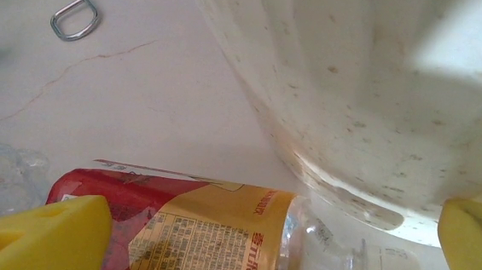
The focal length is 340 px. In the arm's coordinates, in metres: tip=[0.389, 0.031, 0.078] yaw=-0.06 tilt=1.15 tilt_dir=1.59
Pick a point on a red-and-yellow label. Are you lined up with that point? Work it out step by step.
Red-and-yellow label: pixel (196, 239)
Spot straight below the gripper: (280, 224)
Error right in the picture ≈ -0.026 m
Error up in the picture ≈ -0.004 m
Picture right, in the arm's axes = (cos(yaw), sin(yaw)) = (cos(-0.06), sin(-0.06)) = (0.998, -0.060)
Picture up, in the arm's axes = (-sin(yaw), cos(yaw)) = (0.060, 0.998)
Move = error right * picture right + error up * picture up = -0.026 * (0.998, -0.060) + (-0.004) * (0.060, 0.998) = (-0.026, -0.002) m
Goal = tip + move = (0.389, 0.031) + (-0.026, -0.002) = (0.363, 0.029) m
Distance to move = sqrt((-0.026)^2 + (-0.002)^2) = 0.026 m
Lined up (within 0.02 m)? 0.026 >= 0.02, so no
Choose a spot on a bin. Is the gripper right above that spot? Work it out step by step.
Bin: pixel (385, 43)
Spot straight below the gripper: (280, 224)
Error right in the picture ≈ 0.026 m
Error up in the picture ≈ 0.011 m
Picture right, in the arm's axes = (cos(yaw), sin(yaw)) = (cos(-0.06), sin(-0.06)) = (0.998, -0.060)
Picture up, in the arm's axes = (-sin(yaw), cos(yaw)) = (0.060, 0.998)
Move = error right * picture right + error up * picture up = 0.026 * (0.998, -0.060) + 0.011 * (0.060, 0.998) = (0.027, 0.009) m
Goal = tip + move = (0.389, 0.031) + (0.027, 0.009) = (0.416, 0.040) m
Distance to move = sqrt(0.027^2 + 0.009^2) = 0.028 m
Lined up (within 0.02 m)? 0.028 >= 0.02, so no
